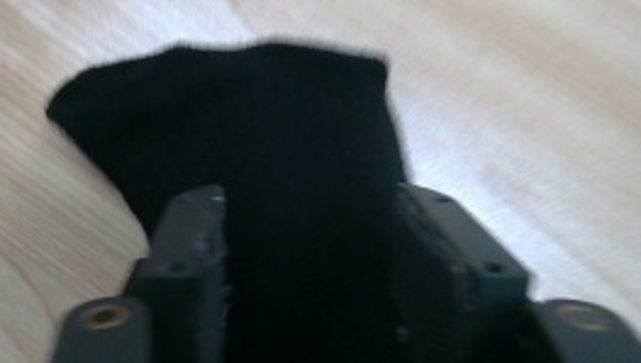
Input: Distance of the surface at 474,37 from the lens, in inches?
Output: Around 6.5 in.
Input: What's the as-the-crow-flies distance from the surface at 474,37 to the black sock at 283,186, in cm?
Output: They're about 7.4 cm apart.
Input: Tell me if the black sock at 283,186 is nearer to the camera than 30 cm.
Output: yes
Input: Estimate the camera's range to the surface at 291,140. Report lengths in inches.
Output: That's 5.6 in.
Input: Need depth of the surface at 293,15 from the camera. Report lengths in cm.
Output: Maybe 15.6 cm.
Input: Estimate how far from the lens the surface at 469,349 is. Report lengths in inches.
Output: Estimated at 3.0 in.
